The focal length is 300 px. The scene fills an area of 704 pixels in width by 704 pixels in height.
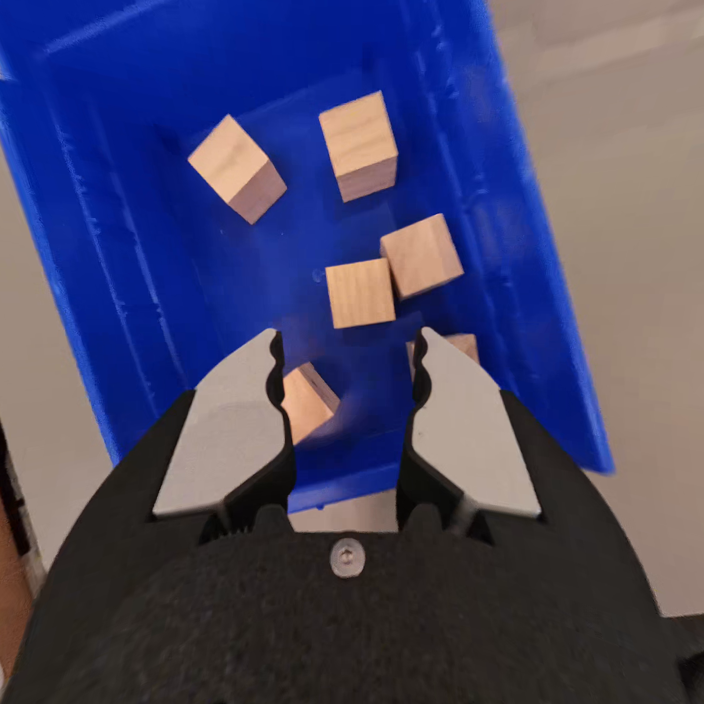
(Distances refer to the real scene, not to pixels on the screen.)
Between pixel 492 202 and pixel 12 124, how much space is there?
0.740ft

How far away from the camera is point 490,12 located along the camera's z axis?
0.205 meters

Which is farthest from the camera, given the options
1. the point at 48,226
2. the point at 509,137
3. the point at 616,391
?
the point at 616,391

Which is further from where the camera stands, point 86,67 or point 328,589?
point 86,67

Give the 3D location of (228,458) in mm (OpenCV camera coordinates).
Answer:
(-29, 25, 70)

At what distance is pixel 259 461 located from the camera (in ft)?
0.226

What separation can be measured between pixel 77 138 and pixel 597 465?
1.013 feet

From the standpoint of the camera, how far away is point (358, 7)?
0.575 feet

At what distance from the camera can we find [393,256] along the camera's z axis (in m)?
0.181

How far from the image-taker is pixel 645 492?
0.712 feet

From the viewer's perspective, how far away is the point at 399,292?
0.188m

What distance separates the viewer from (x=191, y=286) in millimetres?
222

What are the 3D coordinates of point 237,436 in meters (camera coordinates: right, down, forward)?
(-0.029, 0.022, 0.075)

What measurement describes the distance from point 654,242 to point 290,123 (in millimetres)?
272

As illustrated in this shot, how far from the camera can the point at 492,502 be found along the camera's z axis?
0.199 ft

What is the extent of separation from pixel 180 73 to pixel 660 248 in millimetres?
336

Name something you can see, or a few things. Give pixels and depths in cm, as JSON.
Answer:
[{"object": "blue bin", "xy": [125, 267], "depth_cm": 17.1}]

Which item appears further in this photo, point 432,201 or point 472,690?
point 432,201
